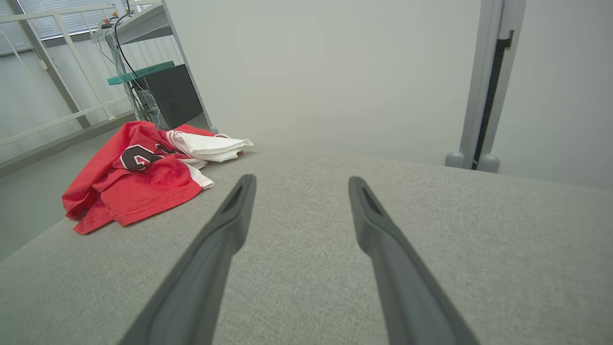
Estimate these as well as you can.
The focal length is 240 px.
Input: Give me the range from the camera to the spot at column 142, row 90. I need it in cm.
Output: 179.6 cm or so.
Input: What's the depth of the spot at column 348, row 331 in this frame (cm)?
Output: The camera is 16.2 cm from the spot at column 348, row 331.
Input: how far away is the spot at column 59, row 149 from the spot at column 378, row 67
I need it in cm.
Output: It comes to 313.4 cm.
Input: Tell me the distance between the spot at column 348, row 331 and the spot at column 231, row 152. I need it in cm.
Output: Somewhere around 35.8 cm.
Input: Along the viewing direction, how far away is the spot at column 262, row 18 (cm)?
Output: Roughly 65.5 cm from the viewpoint.
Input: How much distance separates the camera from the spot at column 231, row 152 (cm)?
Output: Roughly 44.0 cm from the viewpoint.
